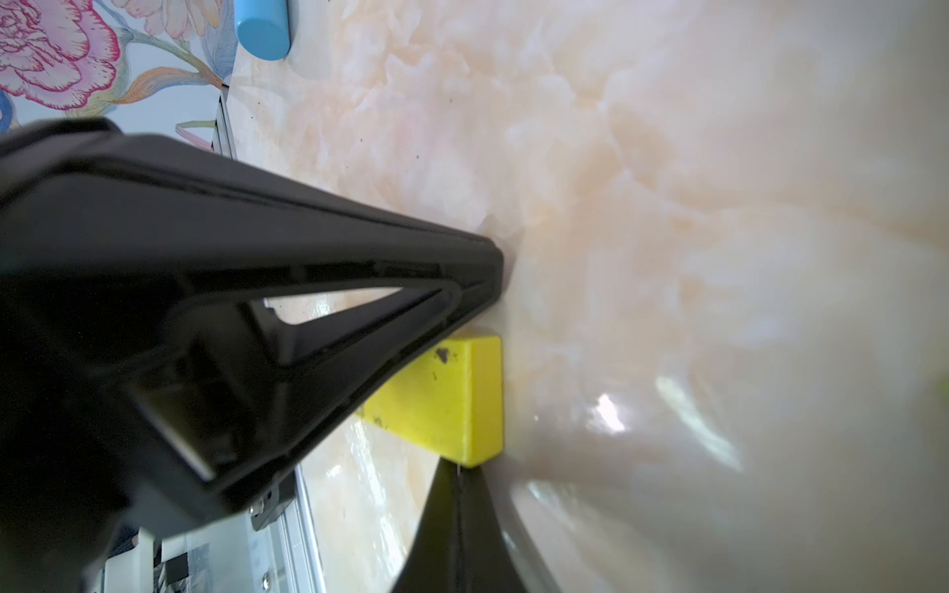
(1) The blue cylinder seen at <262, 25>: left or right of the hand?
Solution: I'm going with left.
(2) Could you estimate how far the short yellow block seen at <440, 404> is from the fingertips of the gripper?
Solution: About 26 mm from the short yellow block seen at <440, 404>.
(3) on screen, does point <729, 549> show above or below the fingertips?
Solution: Point <729, 549> appears below the fingertips in the picture.
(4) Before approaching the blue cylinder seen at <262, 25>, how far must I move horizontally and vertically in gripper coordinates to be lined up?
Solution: In the tool frame, pointing the fingers straight at the blue cylinder seen at <262, 25> calls for a shift of 124 mm left and 130 mm up.
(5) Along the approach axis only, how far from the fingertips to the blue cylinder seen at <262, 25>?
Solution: Around 179 mm forward.
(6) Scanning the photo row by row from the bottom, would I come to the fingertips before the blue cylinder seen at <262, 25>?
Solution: Yes.
